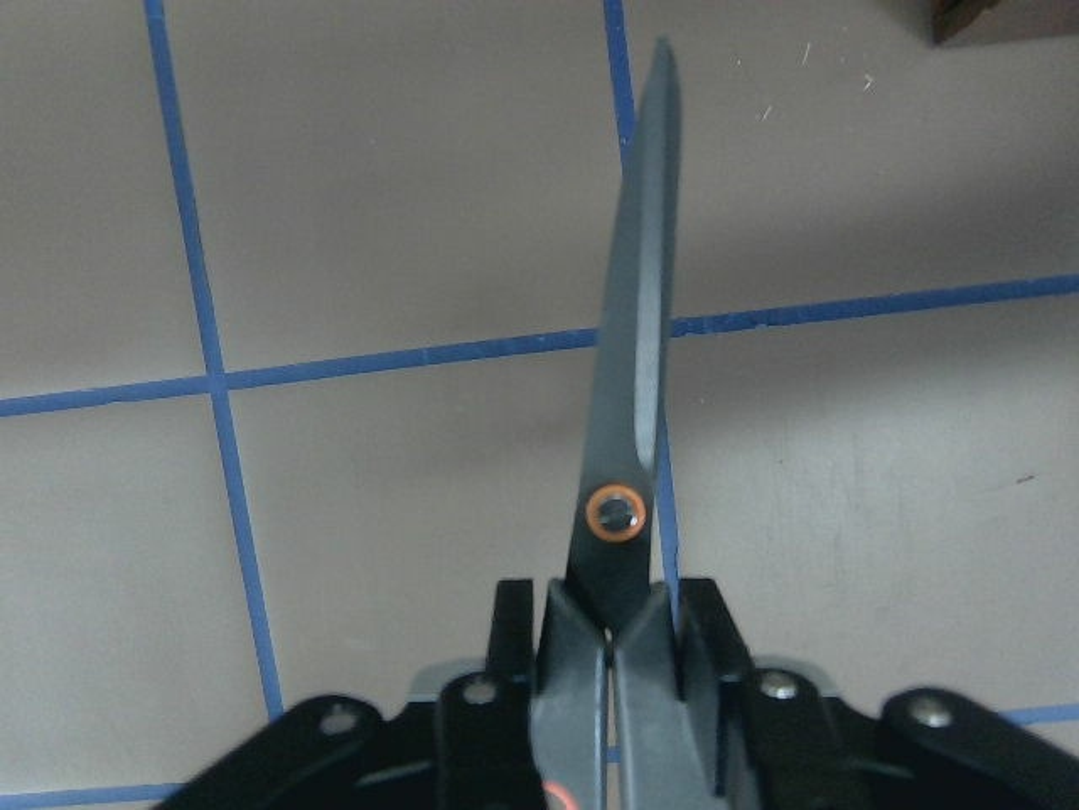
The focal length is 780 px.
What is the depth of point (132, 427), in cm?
43.9
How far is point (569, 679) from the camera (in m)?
0.135
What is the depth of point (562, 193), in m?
0.414
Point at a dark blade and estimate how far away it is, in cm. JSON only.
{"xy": [609, 572], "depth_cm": 13.7}
